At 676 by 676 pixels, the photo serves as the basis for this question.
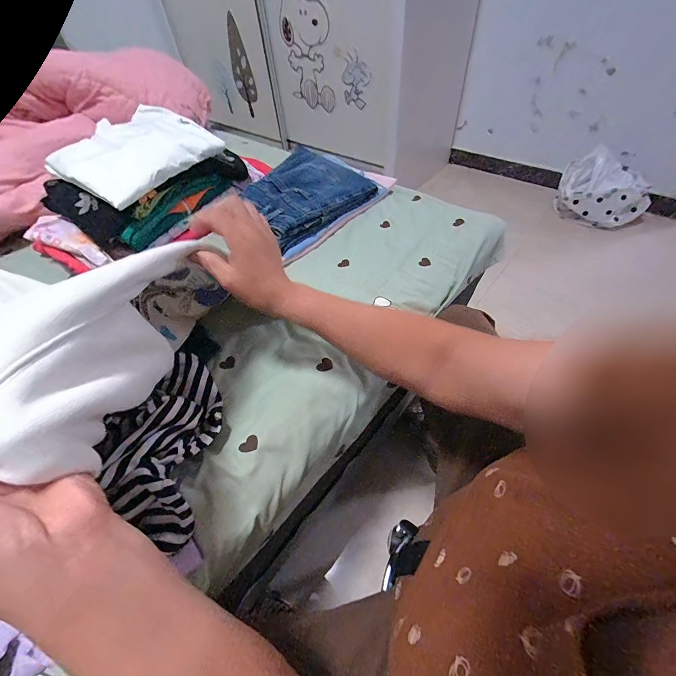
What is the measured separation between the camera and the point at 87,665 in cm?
18.3

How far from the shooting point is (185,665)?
20.3cm

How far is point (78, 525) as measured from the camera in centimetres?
19.6

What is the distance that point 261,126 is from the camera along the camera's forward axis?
1.81 m

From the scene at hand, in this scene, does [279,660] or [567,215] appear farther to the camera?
[567,215]

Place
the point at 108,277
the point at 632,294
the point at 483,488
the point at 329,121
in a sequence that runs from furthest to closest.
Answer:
1. the point at 329,121
2. the point at 632,294
3. the point at 483,488
4. the point at 108,277

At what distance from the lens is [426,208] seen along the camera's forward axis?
0.73 m

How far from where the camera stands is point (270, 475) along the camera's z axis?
1.370 ft

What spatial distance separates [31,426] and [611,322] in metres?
1.58

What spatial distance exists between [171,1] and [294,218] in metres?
1.86

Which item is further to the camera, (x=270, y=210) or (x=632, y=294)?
(x=632, y=294)

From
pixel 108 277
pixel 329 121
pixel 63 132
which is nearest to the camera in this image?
pixel 108 277

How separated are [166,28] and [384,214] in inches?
78.27

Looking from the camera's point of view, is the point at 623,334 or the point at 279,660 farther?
the point at 623,334

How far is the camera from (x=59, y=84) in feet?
2.92

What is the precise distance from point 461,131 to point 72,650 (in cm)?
208.4

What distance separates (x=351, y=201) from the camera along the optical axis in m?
0.70

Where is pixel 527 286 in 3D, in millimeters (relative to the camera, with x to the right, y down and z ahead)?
(711, -192, 1207)

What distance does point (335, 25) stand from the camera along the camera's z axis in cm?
124.8

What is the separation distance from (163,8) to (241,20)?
1.842 ft

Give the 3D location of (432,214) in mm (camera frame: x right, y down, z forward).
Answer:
(209, -274, 710)

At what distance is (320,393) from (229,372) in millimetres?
154

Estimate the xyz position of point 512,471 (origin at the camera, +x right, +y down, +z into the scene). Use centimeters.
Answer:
(17.6, 13.5, 32.4)
